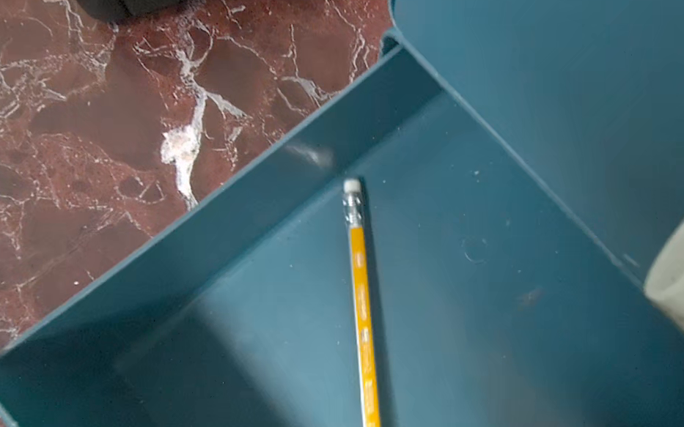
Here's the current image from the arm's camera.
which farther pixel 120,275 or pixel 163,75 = Pixel 163,75
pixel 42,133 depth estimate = 30.3 cm
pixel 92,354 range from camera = 17.5 cm
